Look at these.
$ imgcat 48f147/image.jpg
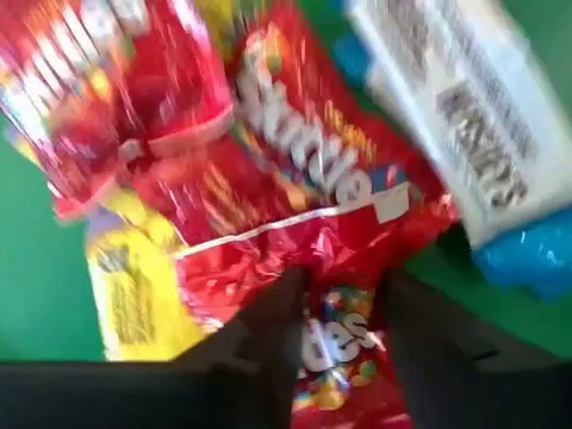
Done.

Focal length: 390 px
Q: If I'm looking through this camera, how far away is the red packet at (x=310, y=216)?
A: 10.2 cm
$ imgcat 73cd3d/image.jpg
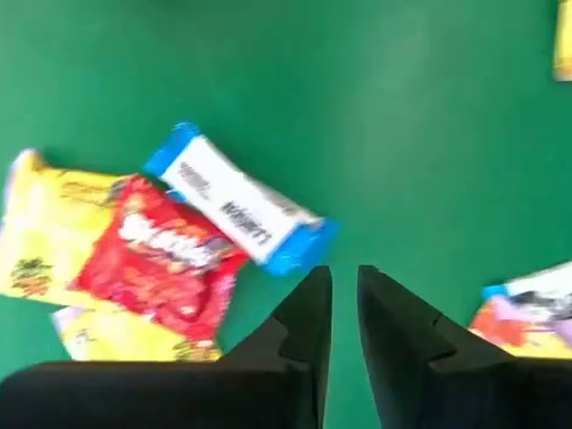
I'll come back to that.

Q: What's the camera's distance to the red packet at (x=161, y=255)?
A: 21.9 cm
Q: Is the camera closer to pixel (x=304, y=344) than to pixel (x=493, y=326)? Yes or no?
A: yes
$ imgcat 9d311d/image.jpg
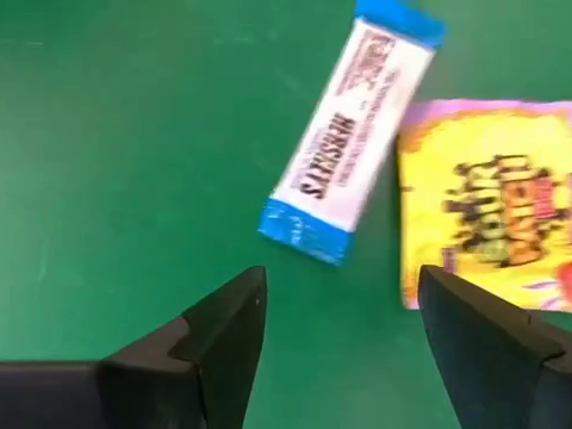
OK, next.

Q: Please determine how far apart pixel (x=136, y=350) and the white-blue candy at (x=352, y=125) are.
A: 10.3 cm
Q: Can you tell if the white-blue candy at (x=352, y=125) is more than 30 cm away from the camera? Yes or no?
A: no
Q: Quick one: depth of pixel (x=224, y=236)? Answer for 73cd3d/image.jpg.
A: 21.8 cm
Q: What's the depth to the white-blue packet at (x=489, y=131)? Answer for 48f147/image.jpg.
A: 8.9 cm
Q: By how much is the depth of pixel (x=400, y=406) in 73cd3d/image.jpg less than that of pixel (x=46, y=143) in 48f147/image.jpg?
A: 5.2 cm
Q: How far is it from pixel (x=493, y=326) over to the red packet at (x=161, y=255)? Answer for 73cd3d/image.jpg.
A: 19.5 cm
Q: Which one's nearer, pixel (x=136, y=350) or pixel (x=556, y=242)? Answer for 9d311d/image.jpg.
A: pixel (x=136, y=350)
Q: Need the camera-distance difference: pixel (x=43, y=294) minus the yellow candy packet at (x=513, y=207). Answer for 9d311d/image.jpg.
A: 2.1 cm
